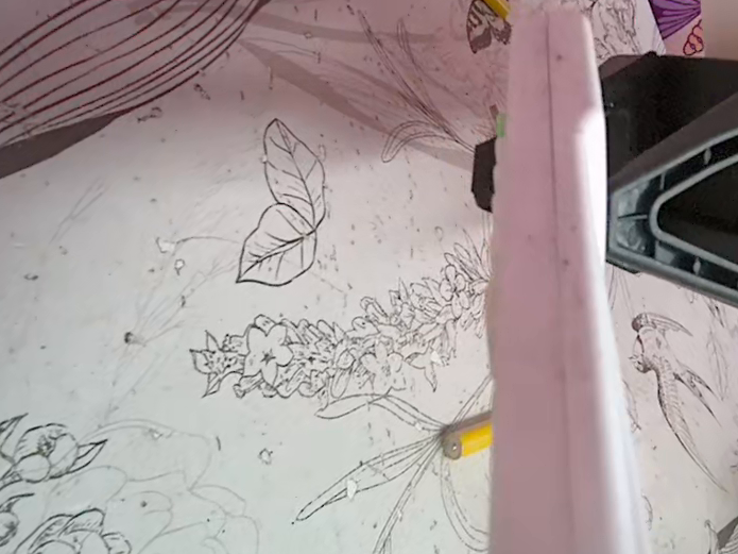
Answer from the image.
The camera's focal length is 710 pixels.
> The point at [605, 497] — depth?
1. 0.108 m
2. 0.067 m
2
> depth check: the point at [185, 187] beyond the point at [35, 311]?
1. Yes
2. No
1
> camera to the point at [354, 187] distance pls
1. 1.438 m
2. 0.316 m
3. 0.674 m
2
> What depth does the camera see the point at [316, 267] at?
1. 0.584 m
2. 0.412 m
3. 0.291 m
3
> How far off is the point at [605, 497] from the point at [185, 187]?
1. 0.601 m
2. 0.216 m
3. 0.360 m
2
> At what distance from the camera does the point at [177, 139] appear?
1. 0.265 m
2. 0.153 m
1
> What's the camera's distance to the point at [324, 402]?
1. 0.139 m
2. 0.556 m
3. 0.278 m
3
